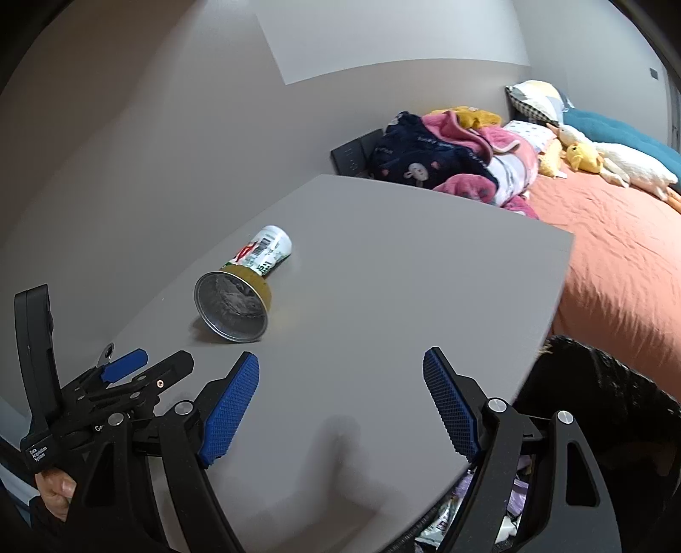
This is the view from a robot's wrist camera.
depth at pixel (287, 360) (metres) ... 0.223
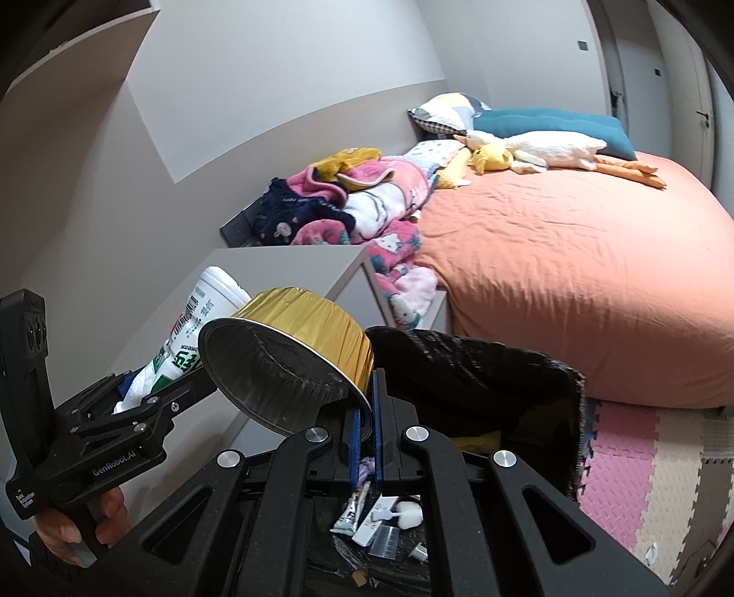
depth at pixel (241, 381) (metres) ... 0.128
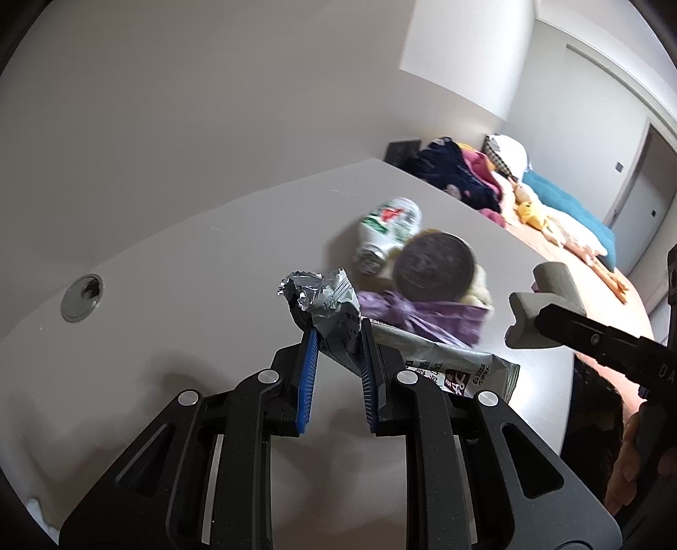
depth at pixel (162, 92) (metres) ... 0.164
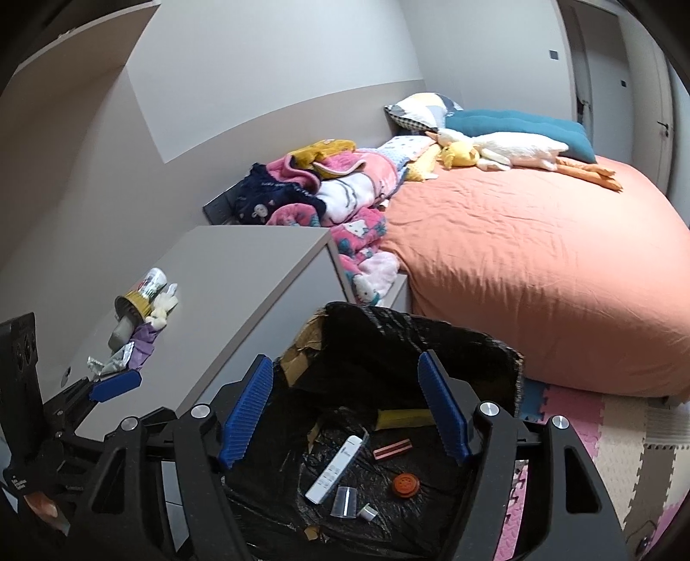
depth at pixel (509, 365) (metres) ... 0.257
